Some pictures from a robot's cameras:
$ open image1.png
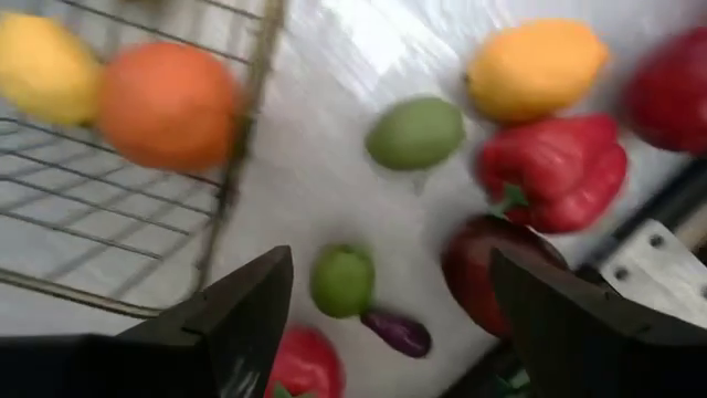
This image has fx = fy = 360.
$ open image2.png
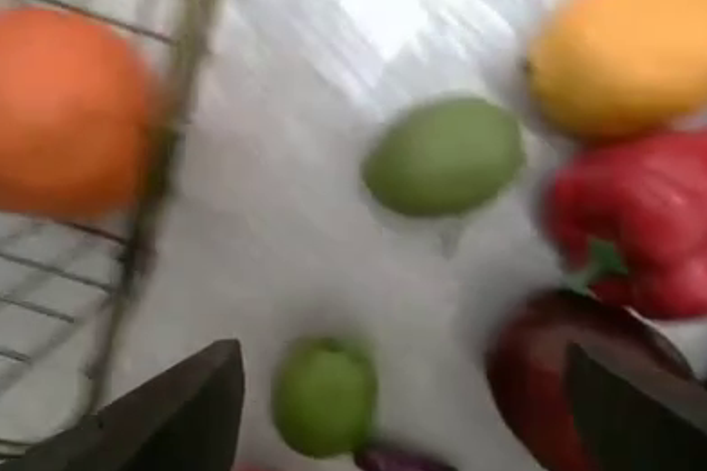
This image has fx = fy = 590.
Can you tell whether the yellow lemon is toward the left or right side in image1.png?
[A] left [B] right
B
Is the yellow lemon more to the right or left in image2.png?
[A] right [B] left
A
